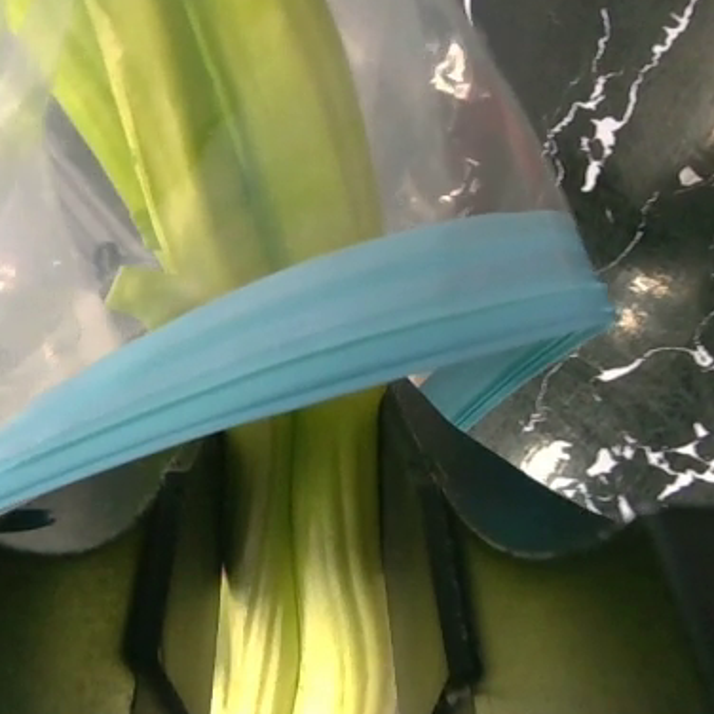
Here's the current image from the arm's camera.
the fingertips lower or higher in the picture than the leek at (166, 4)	lower
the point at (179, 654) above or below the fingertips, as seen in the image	below
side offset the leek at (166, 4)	left by 0.9 in
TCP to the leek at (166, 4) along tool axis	1.3 in
